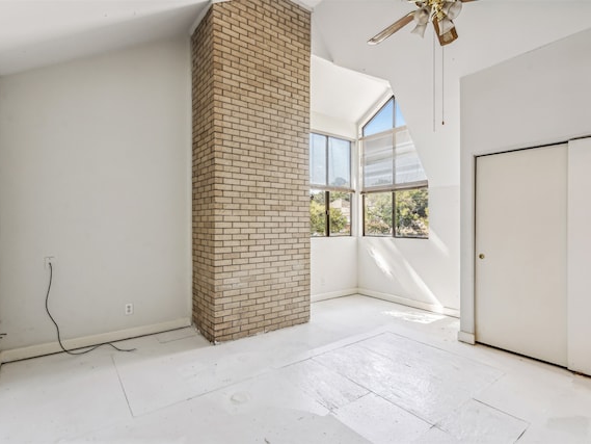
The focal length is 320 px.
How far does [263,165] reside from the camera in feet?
12.4

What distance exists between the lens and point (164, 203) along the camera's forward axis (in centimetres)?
388

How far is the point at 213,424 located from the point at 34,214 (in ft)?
8.77

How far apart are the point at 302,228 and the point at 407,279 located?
6.99ft

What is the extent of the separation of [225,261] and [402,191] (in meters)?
3.24

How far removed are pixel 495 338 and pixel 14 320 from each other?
4.78 metres

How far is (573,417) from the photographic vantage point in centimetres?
219

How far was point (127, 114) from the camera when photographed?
3.62 m

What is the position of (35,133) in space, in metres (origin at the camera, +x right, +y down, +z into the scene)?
(-2.56, -0.87, 3.13)

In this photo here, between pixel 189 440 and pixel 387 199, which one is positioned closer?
pixel 189 440

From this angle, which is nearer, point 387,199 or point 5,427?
point 5,427

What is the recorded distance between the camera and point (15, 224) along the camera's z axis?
3.03 metres

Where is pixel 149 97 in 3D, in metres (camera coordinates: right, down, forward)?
(-1.72, -1.47, 3.76)

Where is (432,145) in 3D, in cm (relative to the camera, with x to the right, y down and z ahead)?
(190, -107, 447)

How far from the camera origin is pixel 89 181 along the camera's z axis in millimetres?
3405

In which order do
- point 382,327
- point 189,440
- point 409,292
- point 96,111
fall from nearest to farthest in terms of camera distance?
point 189,440 < point 96,111 < point 382,327 < point 409,292

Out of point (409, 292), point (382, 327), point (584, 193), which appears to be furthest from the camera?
point (409, 292)

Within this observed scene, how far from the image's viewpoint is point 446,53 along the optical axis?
3.60 metres

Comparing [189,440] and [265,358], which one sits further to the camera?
[265,358]

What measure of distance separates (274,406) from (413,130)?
12.7ft

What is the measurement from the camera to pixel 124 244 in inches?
142

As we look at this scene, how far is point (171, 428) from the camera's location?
6.69ft

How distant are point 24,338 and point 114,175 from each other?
71.6 inches
